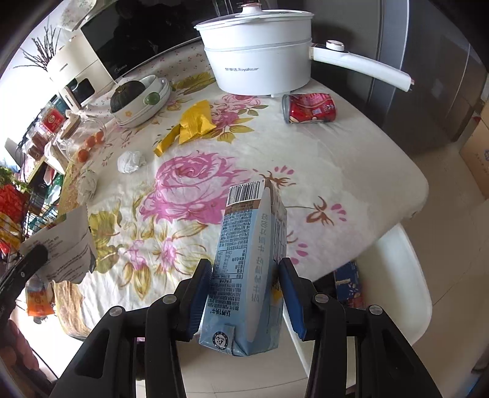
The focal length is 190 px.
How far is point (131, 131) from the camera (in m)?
0.380
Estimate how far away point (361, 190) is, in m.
0.208
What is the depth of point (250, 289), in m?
0.096
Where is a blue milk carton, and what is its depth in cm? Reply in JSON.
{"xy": [241, 322], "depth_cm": 8.7}
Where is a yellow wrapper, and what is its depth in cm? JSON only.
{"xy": [196, 122], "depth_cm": 29.6}
